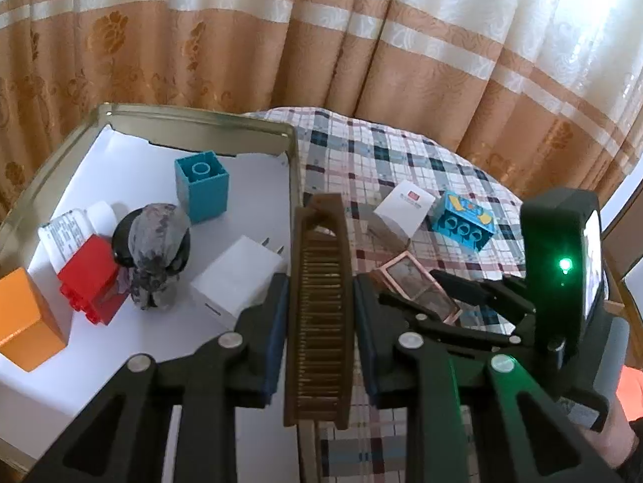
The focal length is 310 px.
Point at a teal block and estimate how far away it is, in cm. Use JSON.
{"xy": [202, 187], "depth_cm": 19.7}
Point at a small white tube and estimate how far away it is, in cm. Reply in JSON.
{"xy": [72, 230], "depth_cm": 14.2}
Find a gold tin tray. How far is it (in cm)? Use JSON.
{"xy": [209, 120], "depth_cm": 26.2}
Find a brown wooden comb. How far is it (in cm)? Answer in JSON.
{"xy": [321, 314], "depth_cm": 10.3}
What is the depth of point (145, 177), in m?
0.23
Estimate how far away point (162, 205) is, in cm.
16.6
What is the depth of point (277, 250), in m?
0.22
